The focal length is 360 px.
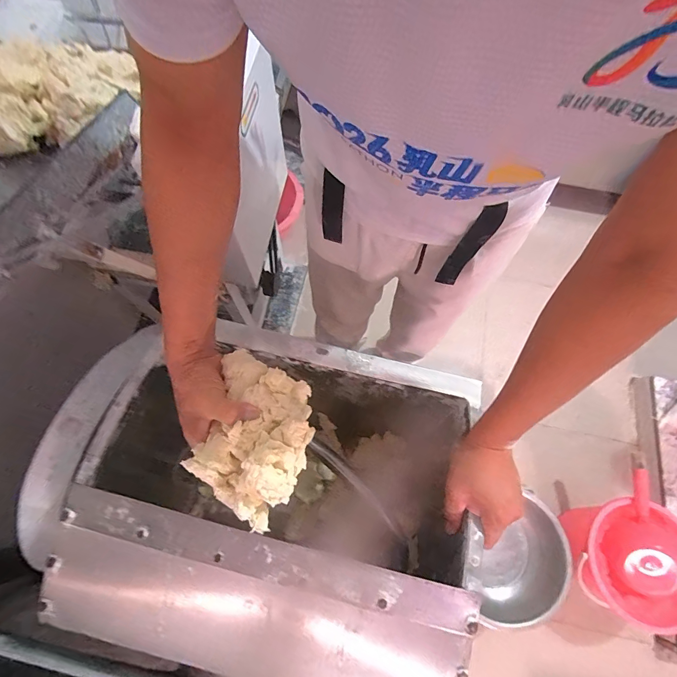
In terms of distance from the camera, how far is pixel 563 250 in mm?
1428

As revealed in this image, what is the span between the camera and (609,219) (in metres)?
0.32

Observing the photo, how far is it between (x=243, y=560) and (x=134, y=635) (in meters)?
0.17

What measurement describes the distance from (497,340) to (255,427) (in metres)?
1.34

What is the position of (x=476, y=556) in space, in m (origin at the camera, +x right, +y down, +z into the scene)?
(0.163, 0.256, 0.429)

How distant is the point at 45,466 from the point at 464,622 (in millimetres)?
596

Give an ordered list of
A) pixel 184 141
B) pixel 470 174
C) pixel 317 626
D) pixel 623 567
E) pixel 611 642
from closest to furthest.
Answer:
pixel 470 174
pixel 184 141
pixel 317 626
pixel 623 567
pixel 611 642

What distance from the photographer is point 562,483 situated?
131.9cm

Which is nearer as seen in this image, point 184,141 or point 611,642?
point 184,141

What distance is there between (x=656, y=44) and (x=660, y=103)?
0.108 ft

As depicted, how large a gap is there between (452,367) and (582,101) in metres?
1.32

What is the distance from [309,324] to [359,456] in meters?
0.83

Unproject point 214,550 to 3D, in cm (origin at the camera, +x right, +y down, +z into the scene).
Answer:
(-14.5, 24.8, 42.6)

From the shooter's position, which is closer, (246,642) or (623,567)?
(246,642)

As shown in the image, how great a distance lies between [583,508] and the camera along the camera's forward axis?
1262 millimetres

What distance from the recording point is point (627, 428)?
1.35 meters

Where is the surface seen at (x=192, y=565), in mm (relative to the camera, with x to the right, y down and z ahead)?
(-172, 268, 430)

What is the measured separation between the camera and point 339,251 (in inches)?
25.76

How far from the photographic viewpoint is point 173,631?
436 mm

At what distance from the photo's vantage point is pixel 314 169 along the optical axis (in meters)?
0.53

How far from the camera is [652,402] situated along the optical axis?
52.69 inches

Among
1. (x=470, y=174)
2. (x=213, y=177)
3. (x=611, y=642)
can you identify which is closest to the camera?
(x=470, y=174)

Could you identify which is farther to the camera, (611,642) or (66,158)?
(611,642)
